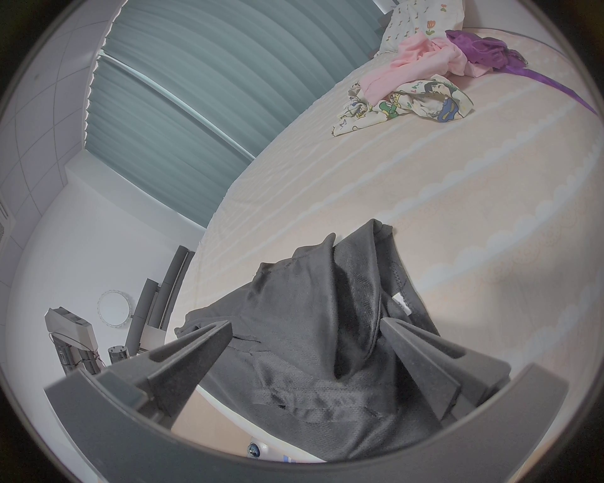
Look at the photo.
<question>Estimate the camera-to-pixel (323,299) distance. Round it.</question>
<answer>13 centimeters</answer>
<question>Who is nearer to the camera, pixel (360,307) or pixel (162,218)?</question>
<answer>pixel (360,307)</answer>
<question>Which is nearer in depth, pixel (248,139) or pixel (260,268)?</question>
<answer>pixel (260,268)</answer>
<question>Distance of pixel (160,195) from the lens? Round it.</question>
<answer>183 centimeters</answer>
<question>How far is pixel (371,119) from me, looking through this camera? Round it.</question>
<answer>25 centimeters</answer>
